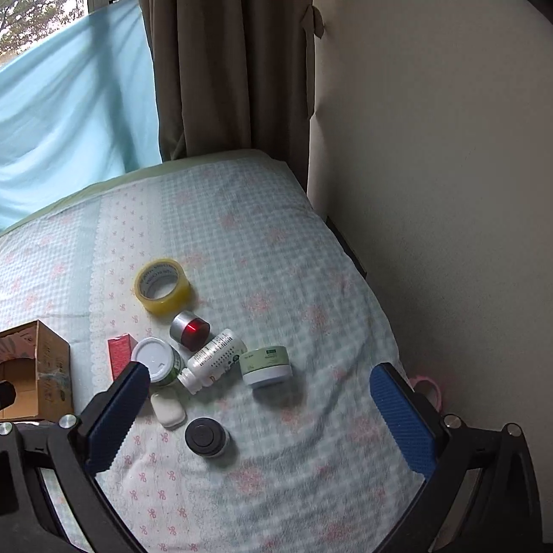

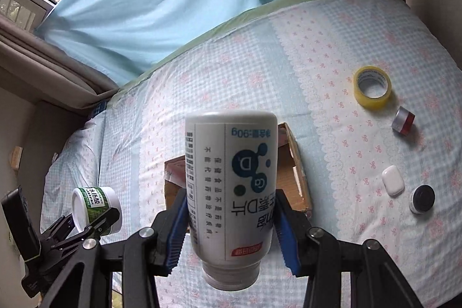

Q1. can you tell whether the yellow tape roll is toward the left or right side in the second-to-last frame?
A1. Left

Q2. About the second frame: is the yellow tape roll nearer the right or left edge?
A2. Right

